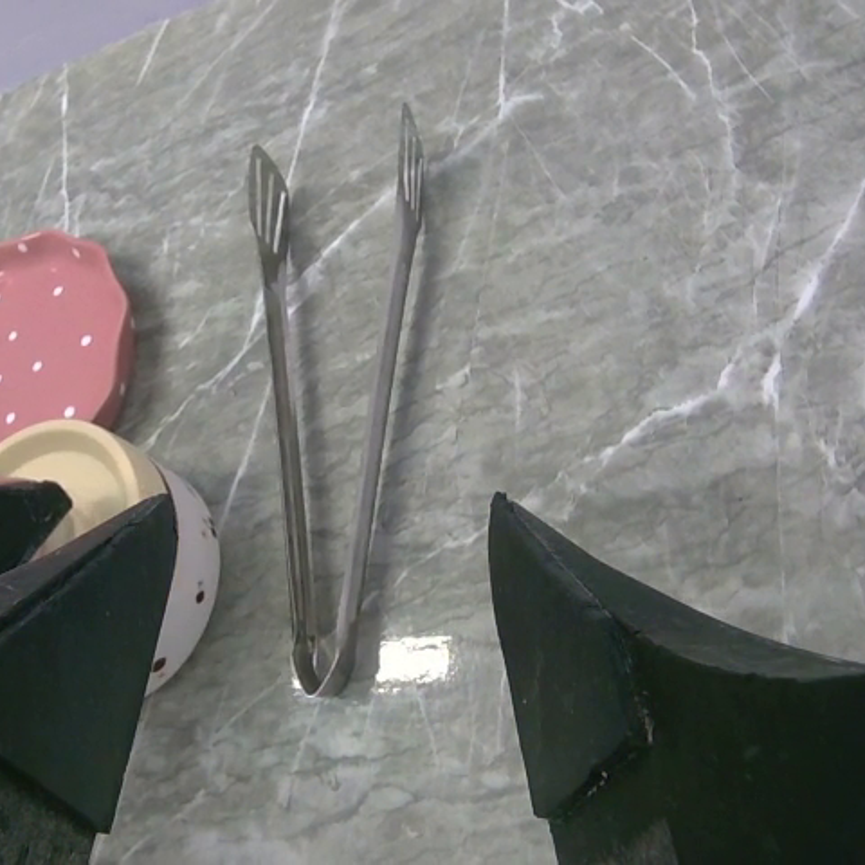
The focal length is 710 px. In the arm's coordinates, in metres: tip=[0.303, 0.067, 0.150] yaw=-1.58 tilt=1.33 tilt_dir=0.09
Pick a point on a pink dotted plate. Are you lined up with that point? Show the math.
Pink dotted plate: at (20, 341)
Going straight down, the gripper lands at: (485, 626)
Error right in the picture ≈ -0.260 m
Error up in the picture ≈ 0.178 m
Picture right, in the arm's axes = (cos(yaw), sin(yaw)) = (cos(-1.58), sin(-1.58)) = (-0.009, -1.000)
Picture up, in the arm's axes = (-sin(yaw), cos(yaw)) = (1.000, -0.009)
Move = error right × picture right + error up × picture up = -0.260 × (-0.009, -1.000) + 0.178 × (1.000, -0.009) = (0.180, 0.258) m
Target = tip + move = (0.303, 0.067) + (0.180, 0.258) = (0.483, 0.325) m
Distance to move = √(0.180² + 0.258²) = 0.315 m
Lined up (within 0.02 m)? 0.315 ≥ 0.02, so no
